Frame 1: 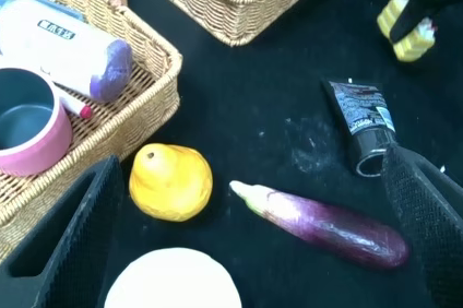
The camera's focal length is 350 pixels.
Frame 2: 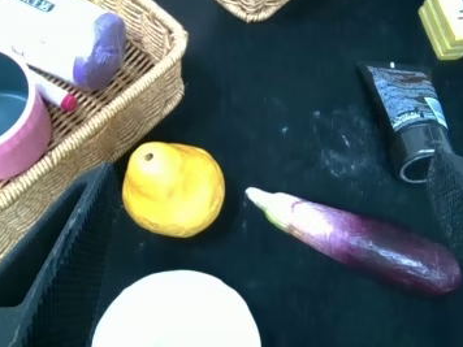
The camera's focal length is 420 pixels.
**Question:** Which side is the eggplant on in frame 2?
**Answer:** right

